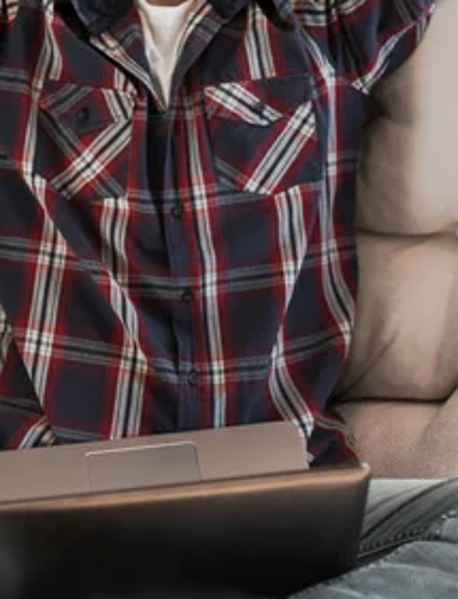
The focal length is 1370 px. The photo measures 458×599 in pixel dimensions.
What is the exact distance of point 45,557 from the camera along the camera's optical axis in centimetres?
104

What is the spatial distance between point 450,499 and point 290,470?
0.35 m

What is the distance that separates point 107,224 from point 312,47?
0.95 feet

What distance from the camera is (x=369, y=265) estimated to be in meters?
1.58

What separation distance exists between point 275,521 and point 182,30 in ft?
2.13

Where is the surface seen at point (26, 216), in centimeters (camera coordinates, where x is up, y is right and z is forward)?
(9, -22, 145)

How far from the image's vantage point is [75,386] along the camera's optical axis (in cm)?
144

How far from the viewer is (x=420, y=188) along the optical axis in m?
1.52

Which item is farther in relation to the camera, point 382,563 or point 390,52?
point 390,52

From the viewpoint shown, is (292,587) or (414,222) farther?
(414,222)

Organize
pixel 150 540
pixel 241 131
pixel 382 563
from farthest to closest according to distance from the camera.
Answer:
pixel 241 131 → pixel 382 563 → pixel 150 540

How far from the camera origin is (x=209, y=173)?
4.77 feet

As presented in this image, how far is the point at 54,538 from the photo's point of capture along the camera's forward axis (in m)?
1.01

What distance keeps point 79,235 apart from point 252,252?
18 centimetres

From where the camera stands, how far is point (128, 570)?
1.09m

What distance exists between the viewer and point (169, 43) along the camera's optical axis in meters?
1.50

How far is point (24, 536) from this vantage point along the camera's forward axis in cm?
100

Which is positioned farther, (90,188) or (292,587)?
(90,188)

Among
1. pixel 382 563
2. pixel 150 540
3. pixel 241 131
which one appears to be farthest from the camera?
pixel 241 131

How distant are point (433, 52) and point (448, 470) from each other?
17.8 inches

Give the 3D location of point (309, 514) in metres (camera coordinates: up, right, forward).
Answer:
(-0.16, 0.06, 1.05)

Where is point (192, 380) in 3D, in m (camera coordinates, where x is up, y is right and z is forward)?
(-0.09, -0.04, 1.46)

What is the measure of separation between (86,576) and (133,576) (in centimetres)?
4
